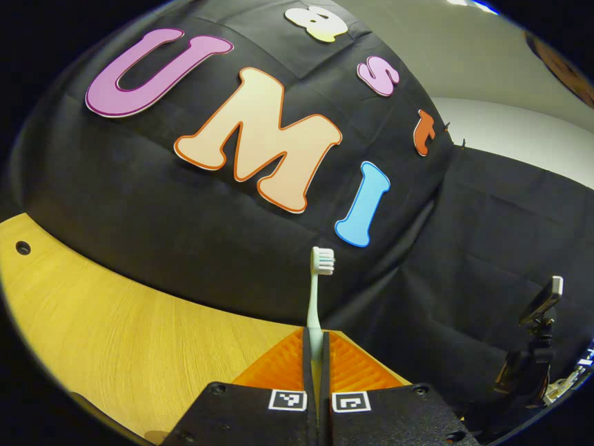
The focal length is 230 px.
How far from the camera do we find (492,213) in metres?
0.656

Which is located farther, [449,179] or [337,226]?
[449,179]

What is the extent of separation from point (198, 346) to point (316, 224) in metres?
0.454

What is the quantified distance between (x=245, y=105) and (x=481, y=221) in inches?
37.94

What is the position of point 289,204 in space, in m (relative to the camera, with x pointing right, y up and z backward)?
(-0.020, 0.054, -0.553)

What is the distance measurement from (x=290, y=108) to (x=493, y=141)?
138.8 cm

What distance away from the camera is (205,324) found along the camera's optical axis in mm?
415

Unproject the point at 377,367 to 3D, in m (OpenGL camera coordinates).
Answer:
(0.037, -0.078, -0.079)

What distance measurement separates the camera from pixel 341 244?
66.6cm

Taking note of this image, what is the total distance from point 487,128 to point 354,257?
4.778 ft

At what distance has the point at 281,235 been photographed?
22.12 inches

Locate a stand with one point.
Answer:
(542, 300)

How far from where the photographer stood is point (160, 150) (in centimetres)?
36.8

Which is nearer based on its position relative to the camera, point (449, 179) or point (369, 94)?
point (369, 94)

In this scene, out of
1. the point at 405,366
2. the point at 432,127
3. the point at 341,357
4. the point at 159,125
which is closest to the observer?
the point at 341,357

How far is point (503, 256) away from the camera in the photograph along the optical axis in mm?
553

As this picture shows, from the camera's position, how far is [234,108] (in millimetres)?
417

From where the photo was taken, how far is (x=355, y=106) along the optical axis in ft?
1.929

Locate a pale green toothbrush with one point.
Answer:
[314,298]
